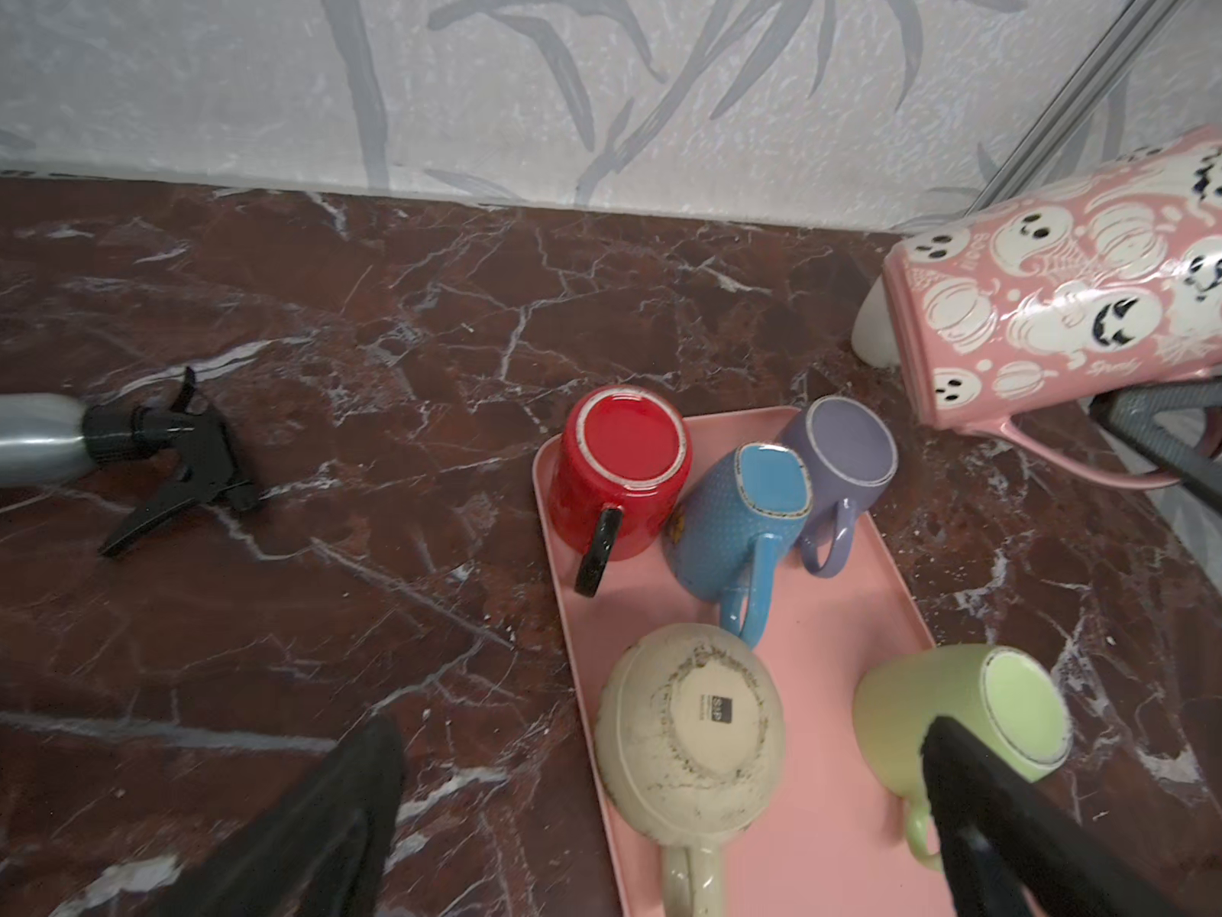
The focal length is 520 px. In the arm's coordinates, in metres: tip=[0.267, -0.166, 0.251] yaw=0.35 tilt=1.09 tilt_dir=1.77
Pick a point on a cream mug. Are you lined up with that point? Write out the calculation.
Cream mug: at (689, 720)
Going straight down, the gripper lands at: (541, 813)
Offset right in the picture ≈ 0.056 m
Offset up in the picture ≈ 0.032 m
Picture right, in the arm's axes = (cos(yaw), sin(yaw)) = (cos(0.35), sin(0.35)) = (0.939, 0.343)
Picture up, in the arm's axes = (-sin(yaw), cos(yaw)) = (-0.343, 0.939)
Move = offset right * picture right + offset up * picture up = 0.056 * (0.939, 0.343) + 0.032 * (-0.343, 0.939) = (0.042, 0.049) m
Goal = tip + move = (0.267, -0.166) + (0.042, 0.049) = (0.309, -0.117) m
Distance to move = sqrt(0.042^2 + 0.049^2) = 0.065 m
Lined up (within 0.02 m)? 0.065 >= 0.02, so no
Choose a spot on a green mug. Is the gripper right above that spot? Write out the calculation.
Green mug: at (984, 685)
Going straight down, the gripper lands at: (541, 813)
Offset right in the picture ≈ 0.221 m
Offset up in the picture ≈ 0.052 m
Picture right, in the arm's axes = (cos(yaw), sin(yaw)) = (cos(0.35), sin(0.35)) = (0.939, 0.343)
Picture up, in the arm's axes = (-sin(yaw), cos(yaw)) = (-0.343, 0.939)
Move = offset right * picture right + offset up * picture up = 0.221 * (0.939, 0.343) + 0.052 * (-0.343, 0.939) = (0.190, 0.125) m
Goal = tip + move = (0.267, -0.166) + (0.190, 0.125) = (0.457, -0.041) m
Distance to move = sqrt(0.190^2 + 0.125^2) = 0.227 m
Lined up (within 0.02 m)? 0.227 >= 0.02, so no
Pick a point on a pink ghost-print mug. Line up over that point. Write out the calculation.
Pink ghost-print mug: at (1111, 281)
Going straight down, the gripper lands at: (541, 813)
Offset right in the picture ≈ 0.161 m
Offset up in the picture ≈ 0.144 m
Picture right, in the arm's axes = (cos(yaw), sin(yaw)) = (cos(0.35), sin(0.35)) = (0.939, 0.343)
Picture up, in the arm's axes = (-sin(yaw), cos(yaw)) = (-0.343, 0.939)
Move = offset right * picture right + offset up * picture up = 0.161 * (0.939, 0.343) + 0.144 * (-0.343, 0.939) = (0.102, 0.190) m
Goal = tip + move = (0.267, -0.166) + (0.102, 0.190) = (0.369, 0.024) m
Distance to move = sqrt(0.102^2 + 0.190^2) = 0.216 m
Lined up already (within 0.02 m)? 0.216 >= 0.02, so no
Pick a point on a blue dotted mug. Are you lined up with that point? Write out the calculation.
Blue dotted mug: at (735, 526)
Going straight down, the gripper lands at: (541, 813)
Offset right in the picture ≈ 0.088 m
Offset up in the picture ≈ 0.133 m
Picture right, in the arm's axes = (cos(yaw), sin(yaw)) = (cos(0.35), sin(0.35)) = (0.939, 0.343)
Picture up, in the arm's axes = (-sin(yaw), cos(yaw)) = (-0.343, 0.939)
Move = offset right * picture right + offset up * picture up = 0.088 * (0.939, 0.343) + 0.133 * (-0.343, 0.939) = (0.037, 0.155) m
Goal = tip + move = (0.267, -0.166) + (0.037, 0.155) = (0.304, -0.011) m
Distance to move = sqrt(0.037^2 + 0.155^2) = 0.159 m
Lined up (within 0.02 m)? 0.159 >= 0.02, so no
